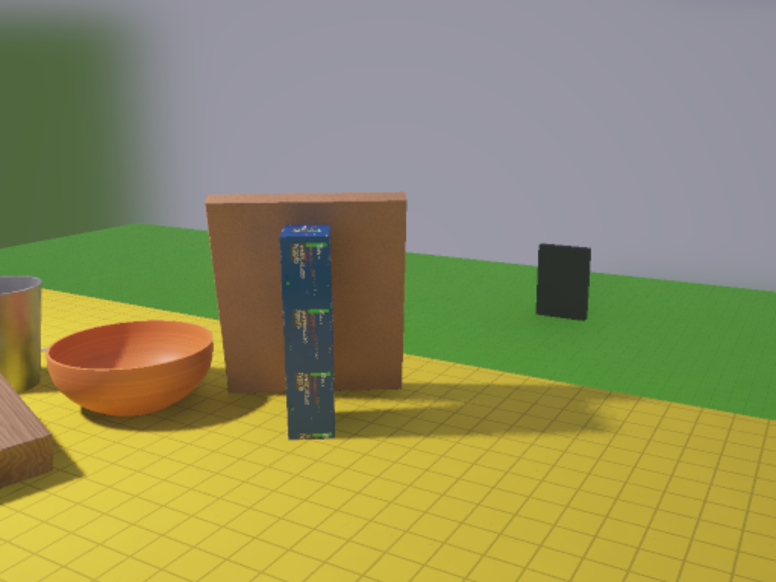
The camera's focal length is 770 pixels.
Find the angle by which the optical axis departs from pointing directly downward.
about 76°
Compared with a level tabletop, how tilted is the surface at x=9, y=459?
about 77°
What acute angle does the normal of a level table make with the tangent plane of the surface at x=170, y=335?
about 9°
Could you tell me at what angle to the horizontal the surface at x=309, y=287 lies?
about 90°
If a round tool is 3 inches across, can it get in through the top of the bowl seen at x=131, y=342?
yes
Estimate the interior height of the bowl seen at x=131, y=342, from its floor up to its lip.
about 2 inches
